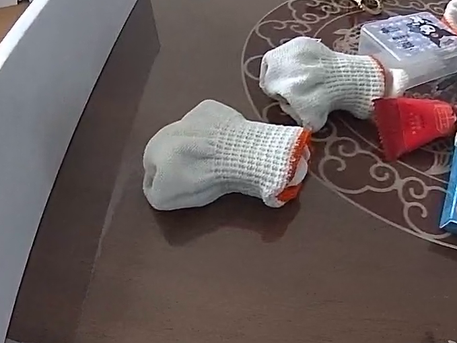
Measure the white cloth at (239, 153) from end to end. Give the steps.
True span ≈ 9.6 cm
Edges: (143, 156), (307, 151)
Span in the image = sqrt((307 - 143)^2 + (156 - 151)^2) = 164 px
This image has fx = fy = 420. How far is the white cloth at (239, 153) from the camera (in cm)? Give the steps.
Depth = focal length * true span / span in the image = 420 * 9.6 / 164 = 24.6 cm
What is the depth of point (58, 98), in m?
0.270
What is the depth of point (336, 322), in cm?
22.3
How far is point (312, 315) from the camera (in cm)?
22.6
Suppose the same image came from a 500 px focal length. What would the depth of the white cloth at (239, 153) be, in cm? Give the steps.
Depth = focal length * true span / span in the image = 500 * 9.6 / 164 = 29.3 cm
